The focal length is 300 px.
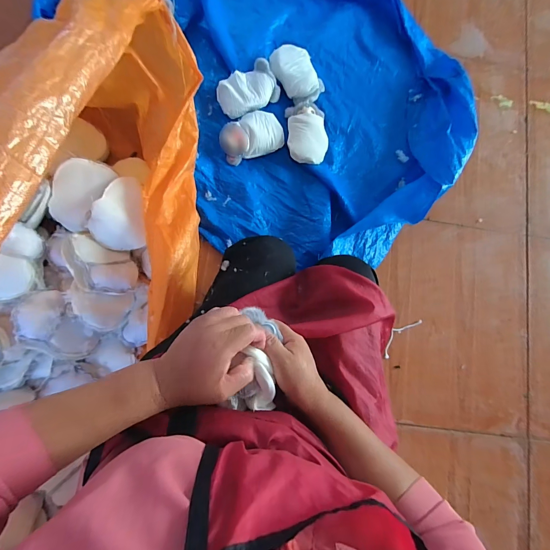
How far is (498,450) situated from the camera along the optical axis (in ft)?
2.746

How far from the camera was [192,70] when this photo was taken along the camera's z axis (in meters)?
0.701

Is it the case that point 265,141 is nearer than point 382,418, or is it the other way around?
point 382,418

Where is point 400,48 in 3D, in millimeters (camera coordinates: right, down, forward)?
(404, -728, 972)

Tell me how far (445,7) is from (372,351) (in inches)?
48.61

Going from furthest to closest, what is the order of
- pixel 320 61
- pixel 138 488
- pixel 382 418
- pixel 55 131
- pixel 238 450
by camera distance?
pixel 320 61 → pixel 382 418 → pixel 55 131 → pixel 238 450 → pixel 138 488

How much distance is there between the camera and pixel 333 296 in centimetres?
48.5

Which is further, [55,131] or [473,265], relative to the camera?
[473,265]

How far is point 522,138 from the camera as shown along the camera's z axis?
0.977m

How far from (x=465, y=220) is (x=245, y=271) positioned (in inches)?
30.69

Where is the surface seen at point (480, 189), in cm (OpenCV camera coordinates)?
(64.2, -26.6, 94.5)

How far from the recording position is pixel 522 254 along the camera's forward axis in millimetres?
927

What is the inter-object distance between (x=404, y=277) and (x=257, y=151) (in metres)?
0.570

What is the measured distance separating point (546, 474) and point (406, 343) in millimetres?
517

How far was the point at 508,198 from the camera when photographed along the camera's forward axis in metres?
0.950

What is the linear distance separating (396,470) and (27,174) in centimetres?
57.3

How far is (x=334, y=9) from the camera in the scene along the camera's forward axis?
3.211ft

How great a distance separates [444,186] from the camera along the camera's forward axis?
76.6cm

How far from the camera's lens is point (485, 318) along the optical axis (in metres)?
0.896

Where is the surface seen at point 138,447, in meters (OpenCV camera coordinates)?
(-0.116, 0.147, 0.257)

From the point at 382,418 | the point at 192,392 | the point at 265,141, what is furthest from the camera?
the point at 265,141

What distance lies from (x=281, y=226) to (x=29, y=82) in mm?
605

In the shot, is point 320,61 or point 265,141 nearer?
point 265,141
